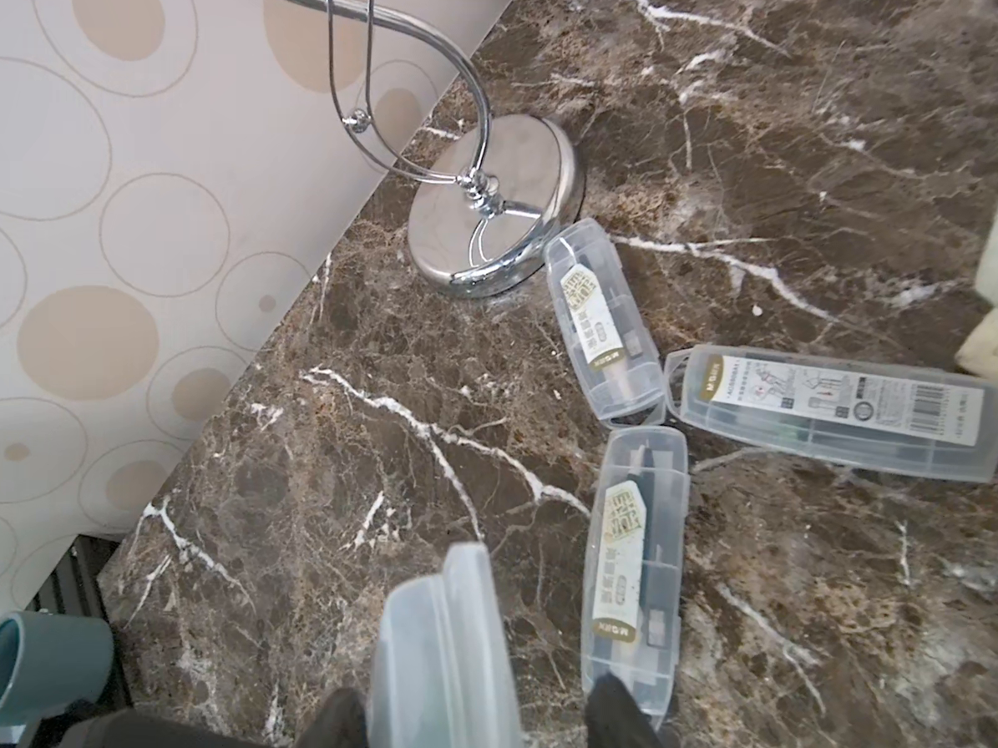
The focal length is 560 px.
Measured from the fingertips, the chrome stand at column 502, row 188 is 37 cm away.
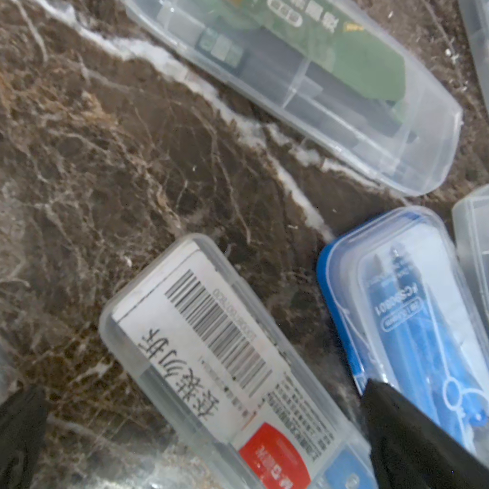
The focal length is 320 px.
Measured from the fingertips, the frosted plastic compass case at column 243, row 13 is 11 cm away.
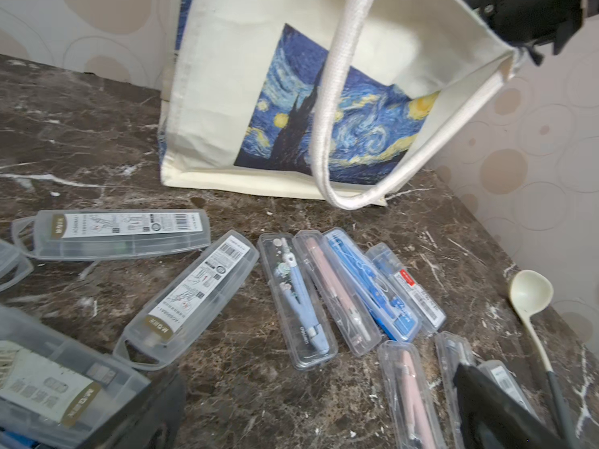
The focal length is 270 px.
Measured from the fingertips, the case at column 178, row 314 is 16 cm away.
